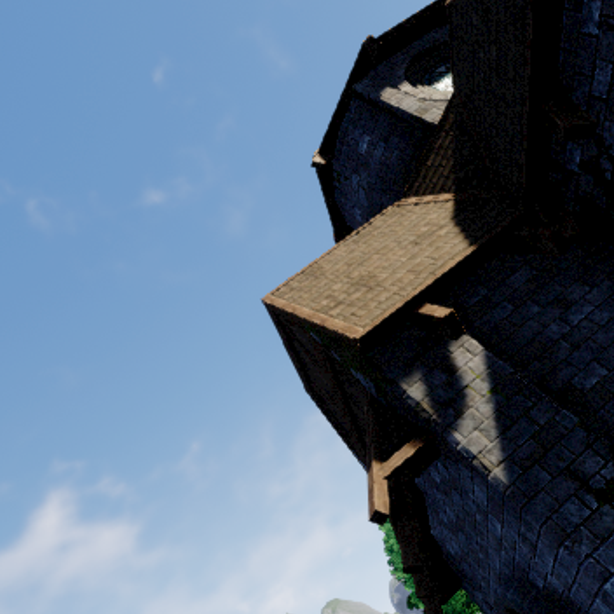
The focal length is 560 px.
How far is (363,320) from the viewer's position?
6.35m

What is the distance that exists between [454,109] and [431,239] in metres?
3.10

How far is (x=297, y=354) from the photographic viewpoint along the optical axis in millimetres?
10266

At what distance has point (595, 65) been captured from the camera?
5.23 m

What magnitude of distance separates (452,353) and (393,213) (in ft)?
14.1

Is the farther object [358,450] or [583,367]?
[358,450]

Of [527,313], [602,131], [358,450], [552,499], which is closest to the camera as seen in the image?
[552,499]

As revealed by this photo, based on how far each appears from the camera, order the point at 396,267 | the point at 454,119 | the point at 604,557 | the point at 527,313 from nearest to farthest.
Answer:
the point at 604,557 < the point at 527,313 < the point at 396,267 < the point at 454,119

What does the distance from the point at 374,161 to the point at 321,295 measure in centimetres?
451

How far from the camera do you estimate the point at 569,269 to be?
21.4 feet

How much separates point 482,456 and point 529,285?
89.3 inches

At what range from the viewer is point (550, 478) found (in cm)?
498

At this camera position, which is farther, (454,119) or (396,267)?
(454,119)

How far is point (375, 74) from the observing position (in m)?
11.7

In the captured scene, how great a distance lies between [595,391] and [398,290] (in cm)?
224

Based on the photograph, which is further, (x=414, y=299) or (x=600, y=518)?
(x=414, y=299)

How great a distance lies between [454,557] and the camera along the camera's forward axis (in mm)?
9361

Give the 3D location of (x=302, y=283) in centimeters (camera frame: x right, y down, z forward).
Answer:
(-6, -40, 903)

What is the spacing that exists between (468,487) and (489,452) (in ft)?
2.73

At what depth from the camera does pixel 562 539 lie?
468 cm

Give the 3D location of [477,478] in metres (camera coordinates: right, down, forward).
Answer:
(1.62, 1.62, 5.44)

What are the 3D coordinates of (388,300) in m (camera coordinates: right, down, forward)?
(0.94, -0.08, 6.45)

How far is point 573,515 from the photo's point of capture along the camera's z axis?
4.76m
